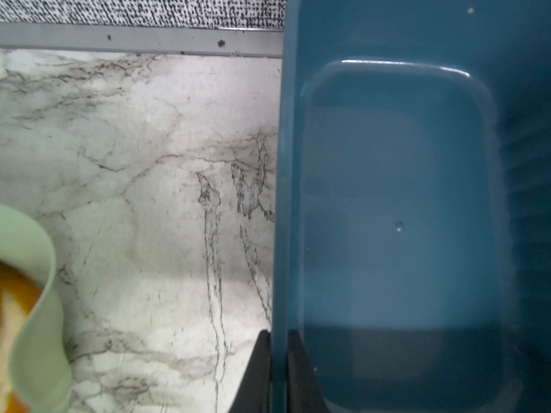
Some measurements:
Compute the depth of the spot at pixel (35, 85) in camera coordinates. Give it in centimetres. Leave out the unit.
15.7
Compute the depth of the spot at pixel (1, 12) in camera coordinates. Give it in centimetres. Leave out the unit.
17.8
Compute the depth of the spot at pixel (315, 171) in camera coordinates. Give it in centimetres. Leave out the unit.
14.9
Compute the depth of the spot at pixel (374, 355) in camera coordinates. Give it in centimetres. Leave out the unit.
13.5
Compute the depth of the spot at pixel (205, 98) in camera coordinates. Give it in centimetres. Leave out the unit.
16.1
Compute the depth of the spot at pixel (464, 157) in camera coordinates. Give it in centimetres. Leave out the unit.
15.5
